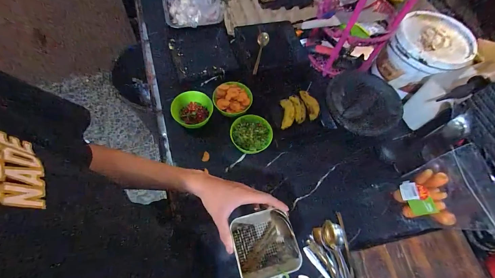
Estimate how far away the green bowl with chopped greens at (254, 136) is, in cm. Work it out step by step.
Edge pixels: (229, 134), (273, 134)
Physical size parallel to the image plane ≈ 12.0 cm
Size in pixels = 273 − 229 = 44 px
Focal length ≈ 230 px
Depth = focal length × physical size ÷ size in pixels = 230 × 12.0 ÷ 44 = 62.7 cm
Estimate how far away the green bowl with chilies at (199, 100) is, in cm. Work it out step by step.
Edge pixels: (170, 109), (213, 109)
Physical size parallel to the image plane ≈ 12.3 cm
Size in pixels = 213 − 170 = 43 px
Depth = focal length × physical size ÷ size in pixels = 230 × 12.3 ÷ 43 = 65.8 cm
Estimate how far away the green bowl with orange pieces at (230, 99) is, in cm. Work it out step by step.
Edge pixels: (212, 99), (252, 99)
Physical size parallel to the image plane ≈ 11.6 cm
Size in pixels = 252 − 212 = 40 px
Depth = focal length × physical size ÷ size in pixels = 230 × 11.6 ÷ 40 = 66.7 cm
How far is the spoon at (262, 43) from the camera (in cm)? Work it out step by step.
Edge pixels: (264, 31), (255, 74)
Physical size parallel to the image plane ≈ 13.9 cm
Size in pixels = √((264 − 255)² + (74 − 31)²) = 44 px
Depth = focal length × physical size ÷ size in pixels = 230 × 13.9 ÷ 44 = 72.7 cm
